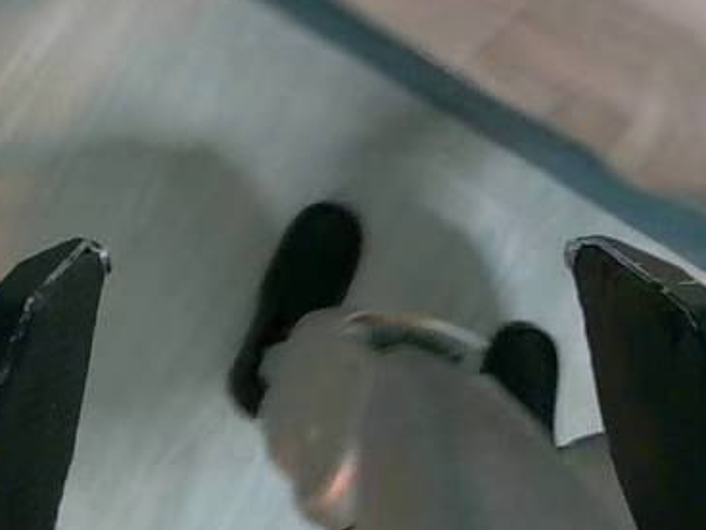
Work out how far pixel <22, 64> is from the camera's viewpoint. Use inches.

23.9

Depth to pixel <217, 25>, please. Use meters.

0.624

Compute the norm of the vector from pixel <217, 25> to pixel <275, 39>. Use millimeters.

49

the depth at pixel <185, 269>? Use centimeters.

65.7

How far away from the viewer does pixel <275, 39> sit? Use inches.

24.8

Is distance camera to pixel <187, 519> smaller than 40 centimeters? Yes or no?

No

